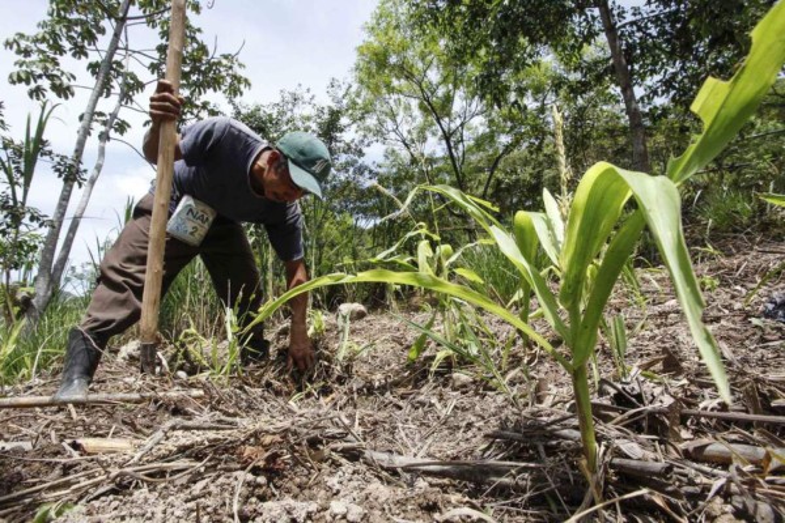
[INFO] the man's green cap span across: 0.17 m.
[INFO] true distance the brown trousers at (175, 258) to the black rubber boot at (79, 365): 0.60 m.
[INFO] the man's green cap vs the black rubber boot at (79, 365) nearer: The black rubber boot.
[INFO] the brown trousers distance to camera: 2.23 m.
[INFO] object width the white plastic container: 0.16 m.
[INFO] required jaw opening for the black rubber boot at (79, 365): 0.10 m.
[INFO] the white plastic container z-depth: 2.18 m.
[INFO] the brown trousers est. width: 0.39 m.
